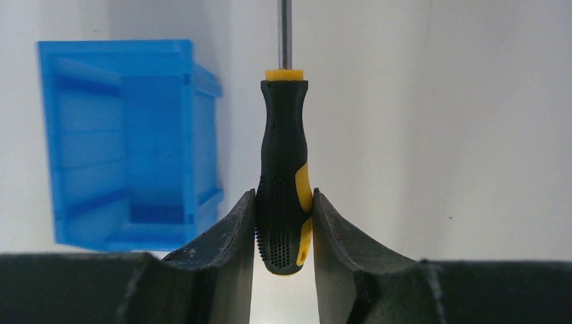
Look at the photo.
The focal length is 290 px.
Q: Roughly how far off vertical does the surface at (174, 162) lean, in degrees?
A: 89
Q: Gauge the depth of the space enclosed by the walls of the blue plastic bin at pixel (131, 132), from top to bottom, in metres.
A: 0.11
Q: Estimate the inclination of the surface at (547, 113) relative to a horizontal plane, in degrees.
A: 0
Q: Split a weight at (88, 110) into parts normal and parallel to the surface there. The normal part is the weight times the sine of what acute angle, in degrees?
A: 2
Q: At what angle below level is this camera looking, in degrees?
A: 82
